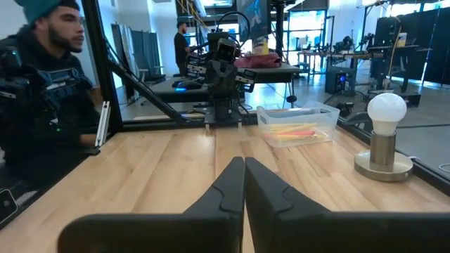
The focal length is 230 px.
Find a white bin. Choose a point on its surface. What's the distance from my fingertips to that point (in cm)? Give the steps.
Where the fingertips would meet: pixel (244, 166), depth ≈ 10.9 cm
White bin: pixel (302, 126), depth ≈ 57.6 cm
Ahead = object depth - fingertip depth = 57.6 - 10.9 = 46.7 cm
Right of the fingertips ≈ 19.2 cm
Down from the fingertips ≈ -2.2 cm
Distance = √(ahead² + right² + down²) = √(46.7² + 19.2² + (-2.2)²) = 50.5 cm
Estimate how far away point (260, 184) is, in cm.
7.6
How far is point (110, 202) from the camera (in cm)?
40.0
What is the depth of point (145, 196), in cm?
41.3
